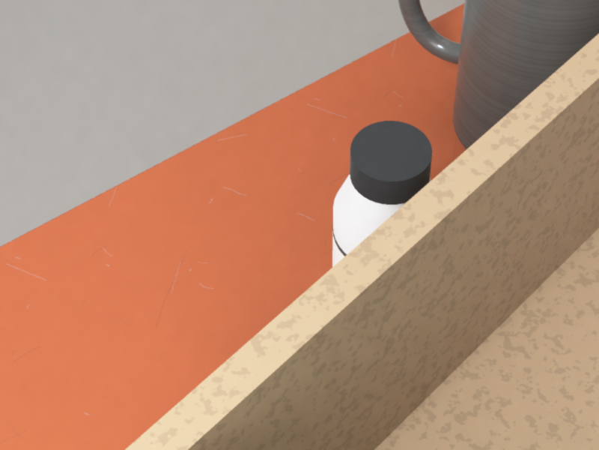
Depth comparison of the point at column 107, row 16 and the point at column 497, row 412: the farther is the point at column 107, row 16.
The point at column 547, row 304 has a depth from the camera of 586 millimetres.
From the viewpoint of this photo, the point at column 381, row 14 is 1698 millimetres away.
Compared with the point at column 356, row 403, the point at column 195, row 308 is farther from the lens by 92 millimetres.
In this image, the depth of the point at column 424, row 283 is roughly 486 millimetres.
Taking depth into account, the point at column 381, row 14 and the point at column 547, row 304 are 1150 millimetres apart.
